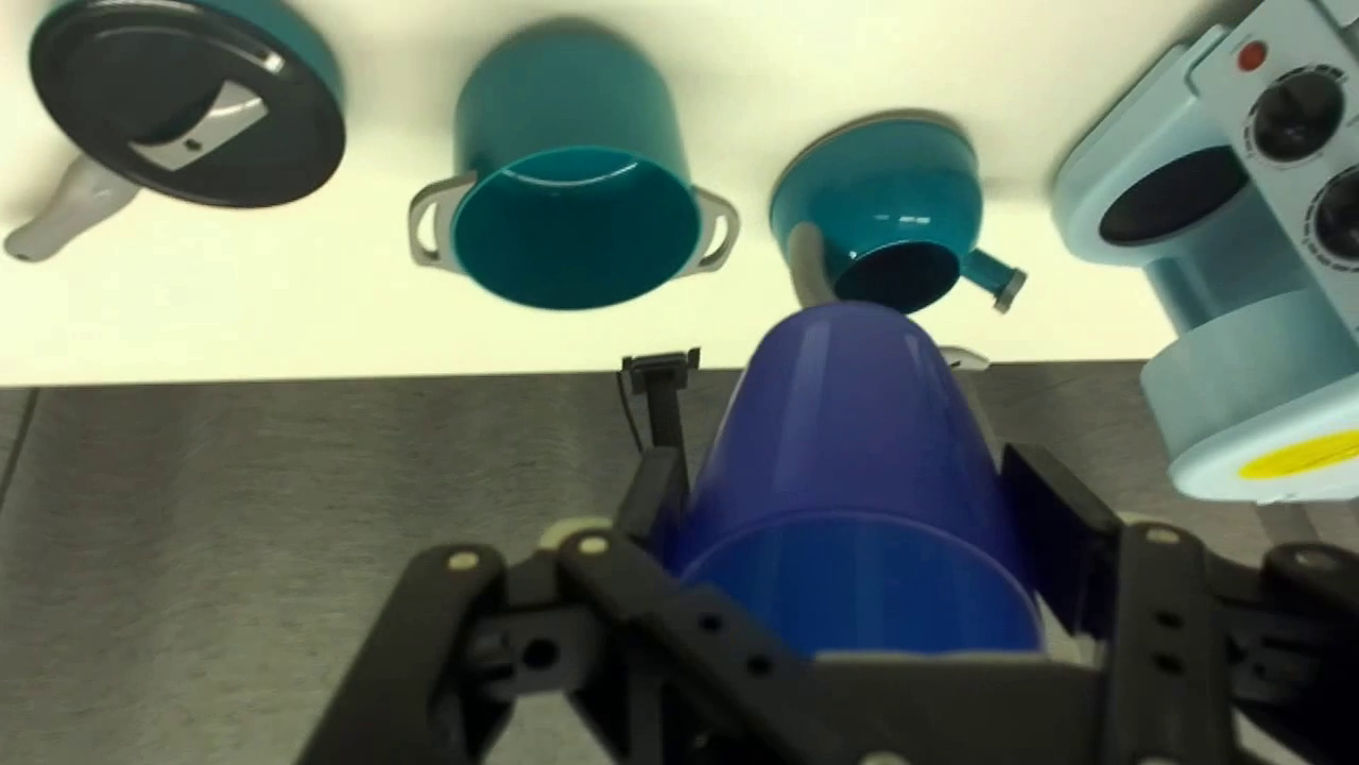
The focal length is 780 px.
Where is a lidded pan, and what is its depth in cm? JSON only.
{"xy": [190, 102], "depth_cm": 32.3}
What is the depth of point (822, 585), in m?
0.121
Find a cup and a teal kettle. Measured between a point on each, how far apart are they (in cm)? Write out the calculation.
Cup: at (850, 426), depth ≈ 14.7 cm
Teal kettle: at (886, 197), depth ≈ 41.9 cm
Offset across the image ≈ 13.4 cm
Depth offset = 41.9 - 14.7 = 27.2 cm
Straight-line distance = sqrt(offset across the image^2 + depth offset^2) = sqrt(13.4^2 + 27.2^2) = 30.3 cm
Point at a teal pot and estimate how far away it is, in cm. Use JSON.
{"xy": [580, 227], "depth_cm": 42.1}
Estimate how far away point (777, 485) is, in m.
0.138
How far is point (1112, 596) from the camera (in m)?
0.106
